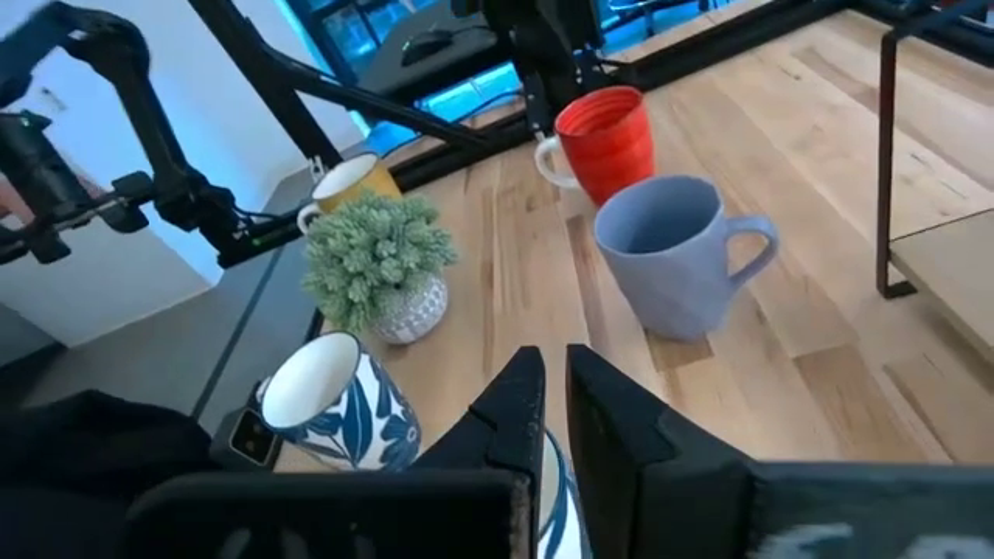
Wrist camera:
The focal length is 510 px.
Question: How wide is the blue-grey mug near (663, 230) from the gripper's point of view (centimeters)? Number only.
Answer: 11.3

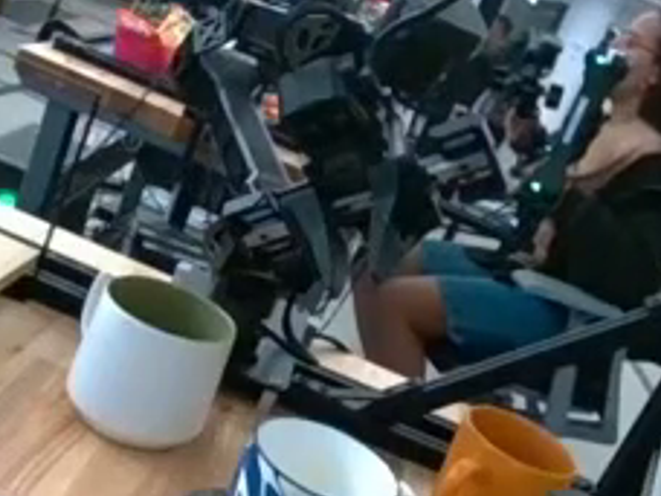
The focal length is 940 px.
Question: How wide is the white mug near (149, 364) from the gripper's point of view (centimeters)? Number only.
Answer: 9.3

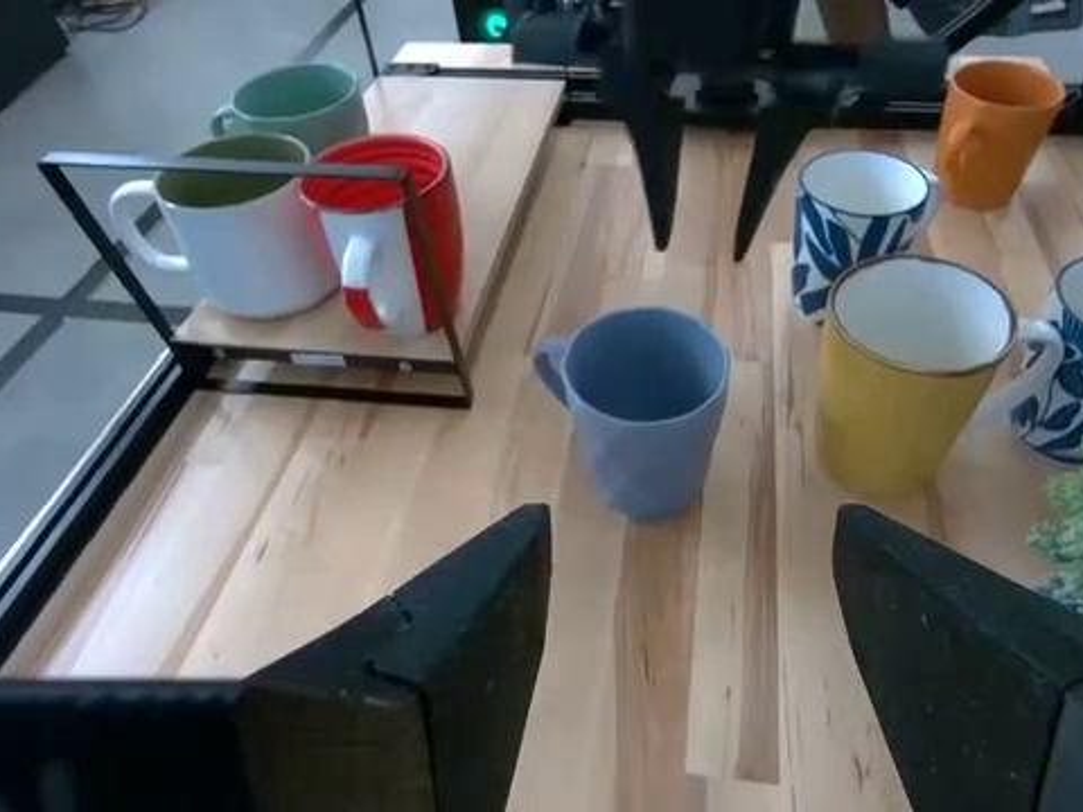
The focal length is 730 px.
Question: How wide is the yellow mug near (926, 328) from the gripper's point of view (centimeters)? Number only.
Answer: 12.8

